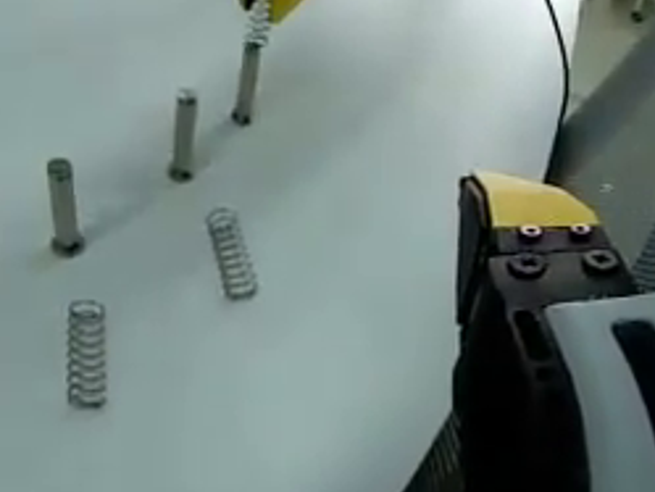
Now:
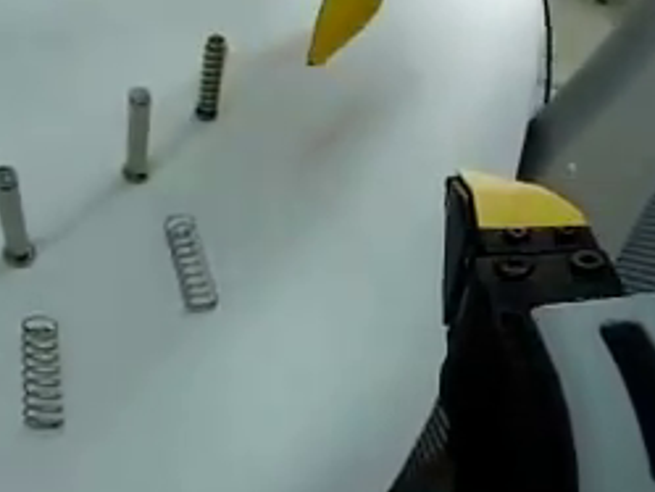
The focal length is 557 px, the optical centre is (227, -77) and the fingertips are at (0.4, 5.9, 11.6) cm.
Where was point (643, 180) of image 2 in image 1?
out of view
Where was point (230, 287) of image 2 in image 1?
[268, 278]
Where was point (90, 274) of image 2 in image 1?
[137, 264]
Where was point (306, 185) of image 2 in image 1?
[342, 184]
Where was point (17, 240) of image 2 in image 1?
[67, 231]
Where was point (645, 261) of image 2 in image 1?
out of view
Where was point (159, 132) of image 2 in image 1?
[201, 133]
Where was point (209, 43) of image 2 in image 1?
[247, 49]
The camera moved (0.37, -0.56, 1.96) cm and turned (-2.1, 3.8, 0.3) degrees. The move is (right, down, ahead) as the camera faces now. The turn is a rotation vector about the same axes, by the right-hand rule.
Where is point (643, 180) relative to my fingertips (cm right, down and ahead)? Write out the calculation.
In image 1: out of view, so can't triangulate
Depth by eye: about 22.0 cm
Right of the camera: about 23.1 cm
Down from the camera: about 14.2 cm
From the fingertips = (right, down, depth) - fingertips = (23.1, 14.2, 22.0) - (0.4, 5.9, 11.6) = (22.7, 8.3, 10.4) cm
If I closed now, would that point be between the fingertips? no
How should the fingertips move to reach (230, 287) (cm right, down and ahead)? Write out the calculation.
In image 1: (268, 278)
Lens distortion: too large to triangulate
Depth by eye: about 22.4 cm
Right of the camera: about 0.1 cm
Down from the camera: about 17.3 cm
From the fingertips = (right, down, depth) - fingertips = (0.1, 17.3, 22.4) - (0.4, 5.9, 11.6) = (-0.3, 11.4, 10.8) cm
If I closed now, would that point be between the fingertips? no
